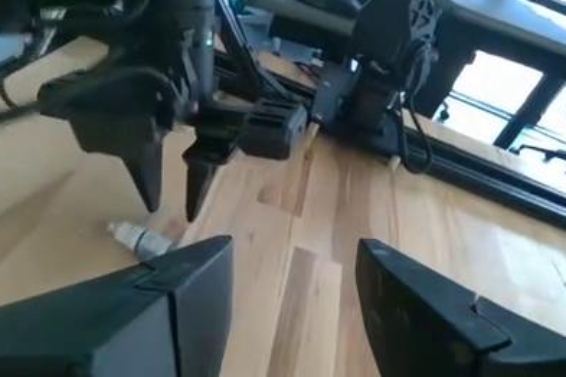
(1) Should you shift left or right to be lined up with the bottle at pixel (147, 242)?
Solution: left
(2) How far ahead of the fingertips, in the direction they point, is the bottle at pixel (147, 242)?
Solution: 0.21 meters
